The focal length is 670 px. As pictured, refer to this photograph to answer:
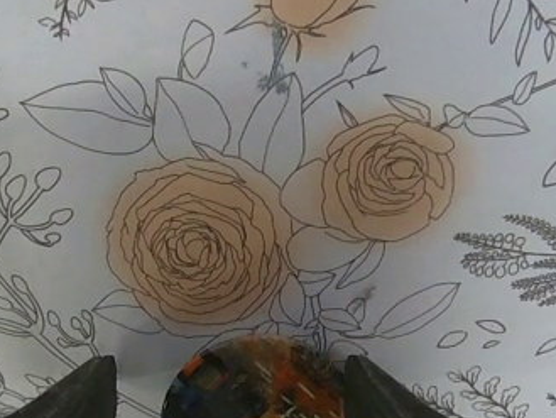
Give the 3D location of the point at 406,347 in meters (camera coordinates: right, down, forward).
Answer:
(0.029, 0.031, 0.148)

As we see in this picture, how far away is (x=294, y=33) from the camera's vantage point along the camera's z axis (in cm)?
12.6

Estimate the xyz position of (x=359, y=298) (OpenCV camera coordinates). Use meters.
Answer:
(0.017, 0.019, 0.144)

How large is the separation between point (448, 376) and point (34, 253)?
3.79 inches

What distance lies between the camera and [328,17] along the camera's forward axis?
125mm

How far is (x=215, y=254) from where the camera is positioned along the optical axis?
14.0cm

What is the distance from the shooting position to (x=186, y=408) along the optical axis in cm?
14.6

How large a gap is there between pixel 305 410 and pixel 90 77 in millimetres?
85

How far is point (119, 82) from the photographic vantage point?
128mm

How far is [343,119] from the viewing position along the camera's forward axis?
0.131 metres

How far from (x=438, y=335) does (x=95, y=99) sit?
0.288ft

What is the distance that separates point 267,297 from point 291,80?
0.046 m

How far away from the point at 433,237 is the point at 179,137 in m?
0.055

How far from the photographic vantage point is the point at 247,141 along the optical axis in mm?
132

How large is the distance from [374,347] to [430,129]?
4.9 centimetres

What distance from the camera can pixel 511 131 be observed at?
0.132 meters

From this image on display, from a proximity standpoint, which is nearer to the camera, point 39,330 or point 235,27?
point 235,27

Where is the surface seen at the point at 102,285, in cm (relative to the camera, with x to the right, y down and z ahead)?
(-3.8, 1.7, 14.2)

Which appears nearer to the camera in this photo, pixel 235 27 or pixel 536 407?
pixel 235 27

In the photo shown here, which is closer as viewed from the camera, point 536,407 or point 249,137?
point 249,137

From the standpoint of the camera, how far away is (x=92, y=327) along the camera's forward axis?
0.477 feet
